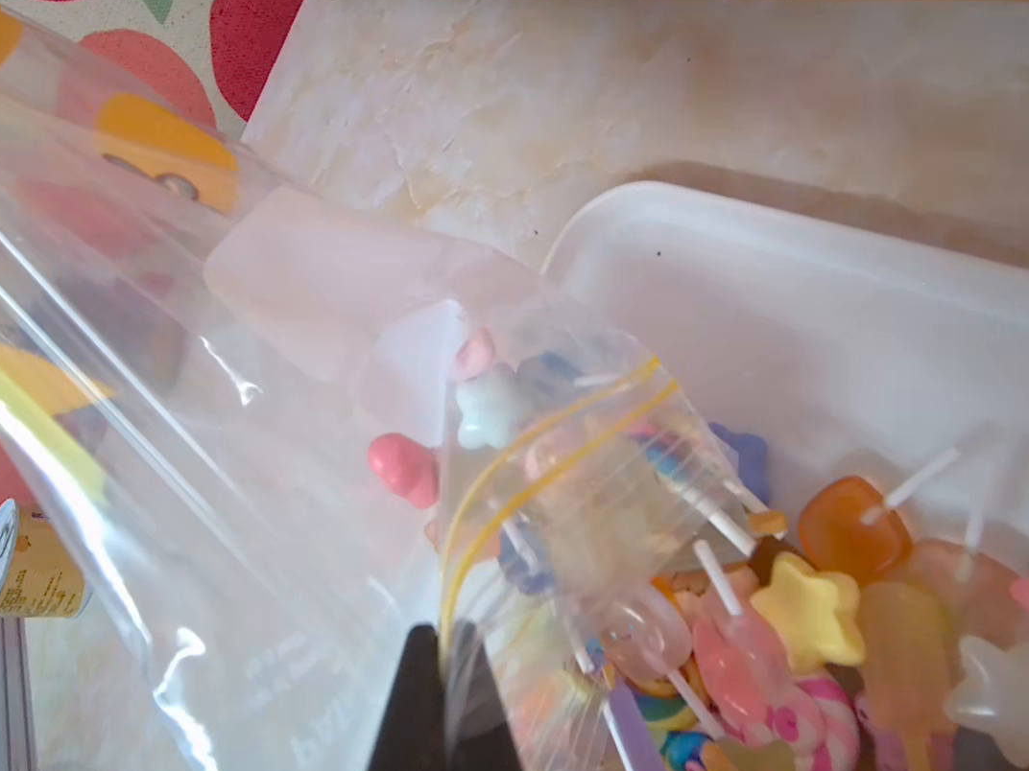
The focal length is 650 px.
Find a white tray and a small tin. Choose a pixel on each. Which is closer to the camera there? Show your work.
White tray: at (849, 342), depth: about 17.4 cm
Small tin: at (31, 582), depth: about 44.6 cm
Compare the depths: 17.4 < 44.6
Closer: white tray
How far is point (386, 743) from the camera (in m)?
0.071
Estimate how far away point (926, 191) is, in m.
0.175
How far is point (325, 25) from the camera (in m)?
0.473
